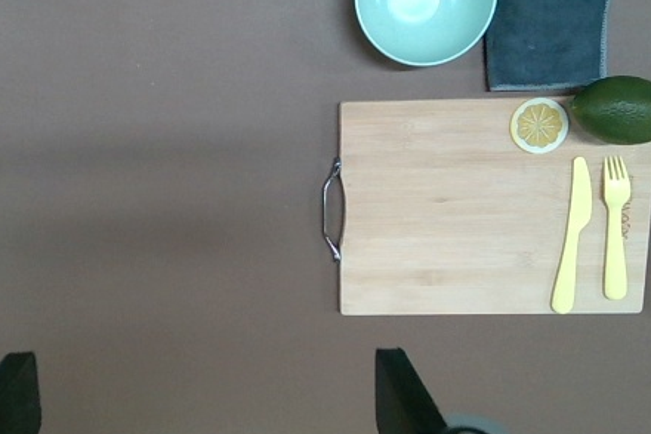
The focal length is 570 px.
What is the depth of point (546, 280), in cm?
62.1
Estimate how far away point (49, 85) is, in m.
0.619
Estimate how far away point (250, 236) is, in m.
0.636
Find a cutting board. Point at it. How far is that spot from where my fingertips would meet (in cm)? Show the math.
Where the fingertips would meet: pixel (208, 359), depth ≈ 16.4 cm
Cutting board: pixel (454, 214), depth ≈ 61.5 cm
Ahead = object depth − fingertip depth = 61.5 − 16.4 = 45.1 cm
Right of the fingertips ≈ 23.6 cm
Down from the fingertips ≈ 0.9 cm
Straight-line distance = √(ahead² + right² + down²) = √(45.1² + 23.6² + 0.9²) = 50.9 cm
